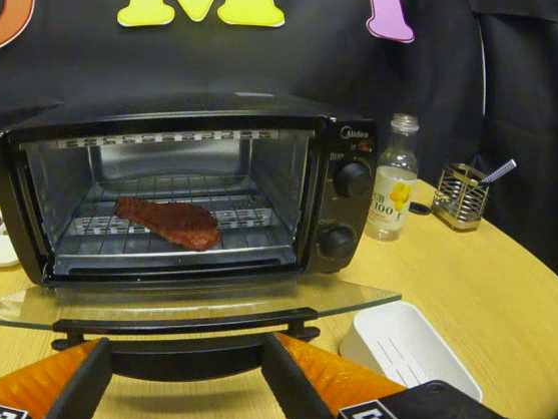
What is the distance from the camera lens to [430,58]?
27.65 inches

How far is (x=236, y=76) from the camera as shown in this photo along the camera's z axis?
56.2 cm

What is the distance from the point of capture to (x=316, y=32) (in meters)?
0.581

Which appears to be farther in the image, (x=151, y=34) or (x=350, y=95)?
(x=350, y=95)

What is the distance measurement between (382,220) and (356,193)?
16.5cm

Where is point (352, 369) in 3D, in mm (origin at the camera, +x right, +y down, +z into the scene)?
(33, 70, 110)

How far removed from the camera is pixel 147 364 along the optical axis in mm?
122

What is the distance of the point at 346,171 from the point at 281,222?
117 millimetres

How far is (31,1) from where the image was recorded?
33.4cm

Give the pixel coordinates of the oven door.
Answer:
(172, 307)

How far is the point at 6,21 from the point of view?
0.329 m

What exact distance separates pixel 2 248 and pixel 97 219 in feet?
0.469

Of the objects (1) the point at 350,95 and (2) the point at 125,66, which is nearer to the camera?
(2) the point at 125,66

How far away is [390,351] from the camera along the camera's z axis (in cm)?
24.8

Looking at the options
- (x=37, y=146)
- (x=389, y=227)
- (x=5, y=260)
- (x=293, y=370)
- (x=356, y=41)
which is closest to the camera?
(x=293, y=370)

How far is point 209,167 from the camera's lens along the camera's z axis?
19.12 inches

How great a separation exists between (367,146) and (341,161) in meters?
0.029

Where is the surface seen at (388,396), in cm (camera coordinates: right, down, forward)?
(4.0, 6.5, 8.1)
